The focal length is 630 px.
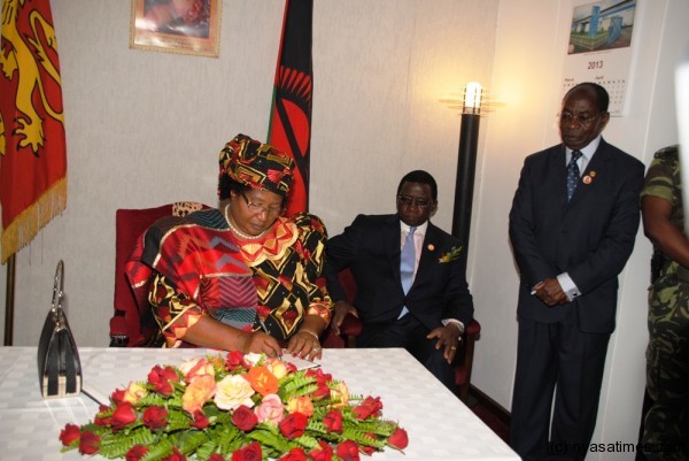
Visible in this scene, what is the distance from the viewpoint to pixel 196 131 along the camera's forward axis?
3725mm

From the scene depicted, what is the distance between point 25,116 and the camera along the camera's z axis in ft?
10.5

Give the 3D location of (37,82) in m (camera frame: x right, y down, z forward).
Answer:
(-1.56, -0.75, 3.20)

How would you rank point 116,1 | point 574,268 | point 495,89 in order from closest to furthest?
point 574,268 → point 116,1 → point 495,89

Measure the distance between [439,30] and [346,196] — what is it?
3.96ft

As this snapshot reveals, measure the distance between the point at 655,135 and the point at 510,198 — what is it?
1.14 metres

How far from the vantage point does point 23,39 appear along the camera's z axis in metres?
3.15

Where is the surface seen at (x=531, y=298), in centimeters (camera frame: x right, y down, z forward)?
(90, 33, 305)

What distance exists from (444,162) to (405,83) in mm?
582

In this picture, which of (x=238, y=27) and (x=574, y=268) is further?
(x=238, y=27)

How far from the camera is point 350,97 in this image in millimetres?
3943

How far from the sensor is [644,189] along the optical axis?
2.75m

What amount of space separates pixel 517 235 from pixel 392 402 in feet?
5.46

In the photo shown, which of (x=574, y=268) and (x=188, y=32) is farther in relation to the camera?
(x=188, y=32)

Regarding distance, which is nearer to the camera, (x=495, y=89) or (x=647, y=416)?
(x=647, y=416)

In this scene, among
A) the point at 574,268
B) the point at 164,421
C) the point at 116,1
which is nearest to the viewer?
the point at 164,421

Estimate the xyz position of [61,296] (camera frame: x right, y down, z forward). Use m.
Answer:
(-0.73, 0.17, 1.63)

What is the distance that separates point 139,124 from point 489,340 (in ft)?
8.33

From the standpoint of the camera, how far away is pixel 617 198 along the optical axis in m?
2.83

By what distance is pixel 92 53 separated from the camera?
3.51 m

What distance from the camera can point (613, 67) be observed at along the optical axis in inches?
119

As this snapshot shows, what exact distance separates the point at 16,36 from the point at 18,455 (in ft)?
8.36

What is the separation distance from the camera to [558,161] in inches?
119
